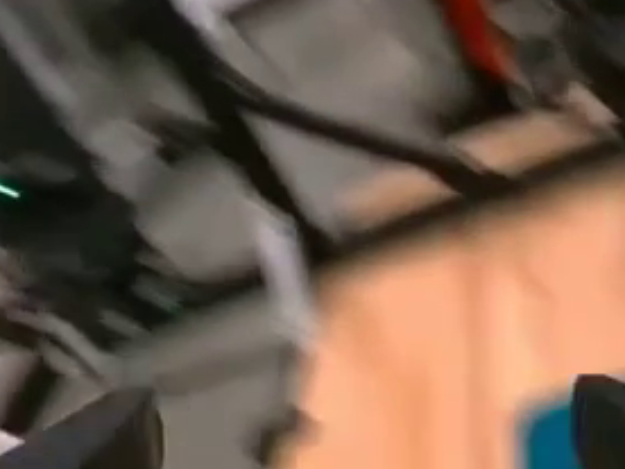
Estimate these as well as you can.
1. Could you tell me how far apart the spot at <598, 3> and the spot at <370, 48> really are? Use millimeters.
approx. 3065mm
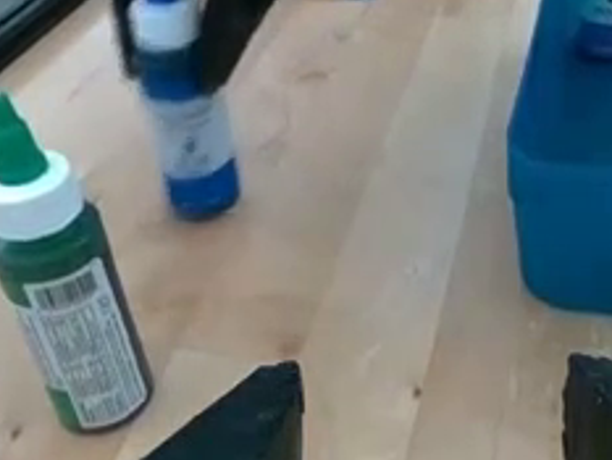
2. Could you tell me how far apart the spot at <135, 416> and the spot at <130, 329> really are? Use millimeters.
approx. 37mm
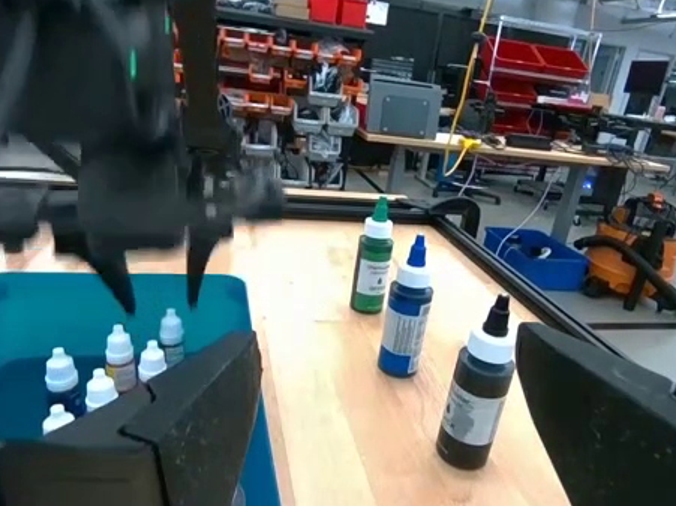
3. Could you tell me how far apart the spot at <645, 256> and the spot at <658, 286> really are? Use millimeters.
approx. 168mm
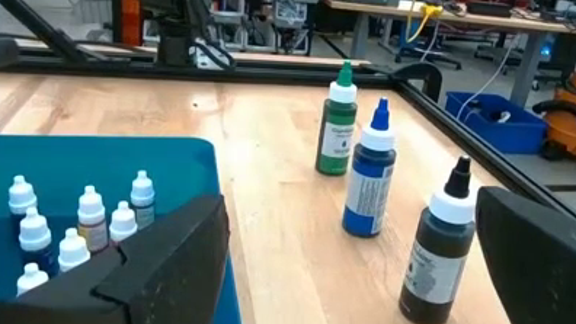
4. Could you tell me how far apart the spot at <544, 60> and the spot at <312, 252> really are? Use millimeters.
approx. 3653mm
